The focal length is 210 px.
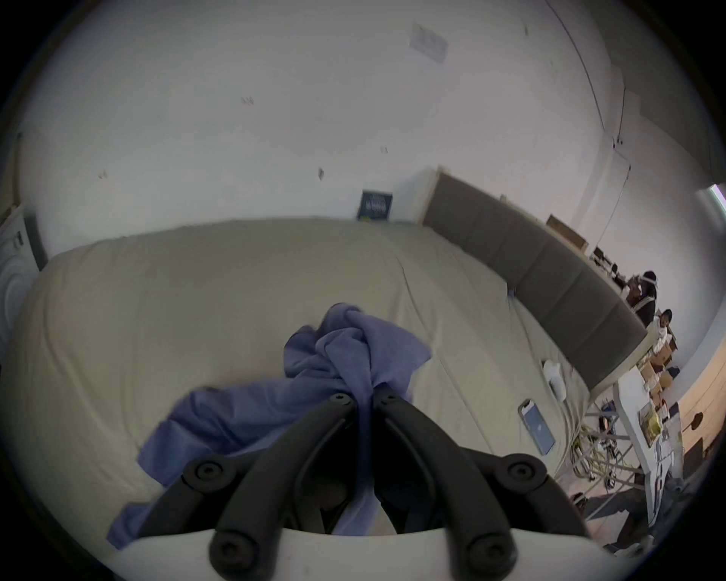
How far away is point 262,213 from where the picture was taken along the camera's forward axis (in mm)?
613

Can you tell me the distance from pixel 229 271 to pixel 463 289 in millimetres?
572

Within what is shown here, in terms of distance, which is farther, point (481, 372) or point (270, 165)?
point (270, 165)

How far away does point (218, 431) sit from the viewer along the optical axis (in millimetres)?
184

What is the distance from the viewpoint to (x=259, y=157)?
0.501 m

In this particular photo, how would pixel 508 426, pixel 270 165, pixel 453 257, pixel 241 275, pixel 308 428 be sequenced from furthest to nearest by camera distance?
pixel 453 257 → pixel 270 165 → pixel 241 275 → pixel 508 426 → pixel 308 428

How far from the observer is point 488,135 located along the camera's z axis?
69.7 cm

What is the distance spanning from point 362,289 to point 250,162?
1.628 ft

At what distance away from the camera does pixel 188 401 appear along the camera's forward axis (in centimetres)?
19.3

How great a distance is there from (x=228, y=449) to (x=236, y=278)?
0.318 meters

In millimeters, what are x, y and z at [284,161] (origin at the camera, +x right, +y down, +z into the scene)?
(-235, -388, 539)

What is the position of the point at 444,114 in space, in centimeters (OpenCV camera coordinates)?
(30.8, -67.0, 59.5)

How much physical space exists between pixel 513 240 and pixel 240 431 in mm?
886

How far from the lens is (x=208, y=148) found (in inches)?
16.39

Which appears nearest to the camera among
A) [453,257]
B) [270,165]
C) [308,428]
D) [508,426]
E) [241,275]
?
[308,428]

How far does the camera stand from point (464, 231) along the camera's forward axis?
805 mm

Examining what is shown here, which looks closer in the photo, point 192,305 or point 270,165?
point 192,305

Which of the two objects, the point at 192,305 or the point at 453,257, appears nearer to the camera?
the point at 192,305

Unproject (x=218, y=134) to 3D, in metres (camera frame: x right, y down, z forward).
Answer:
(-0.404, -0.438, 0.404)

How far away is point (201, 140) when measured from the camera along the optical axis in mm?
383

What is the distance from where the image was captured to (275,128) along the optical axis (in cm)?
46.3

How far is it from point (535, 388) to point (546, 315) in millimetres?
318

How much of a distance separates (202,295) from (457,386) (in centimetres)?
49.8
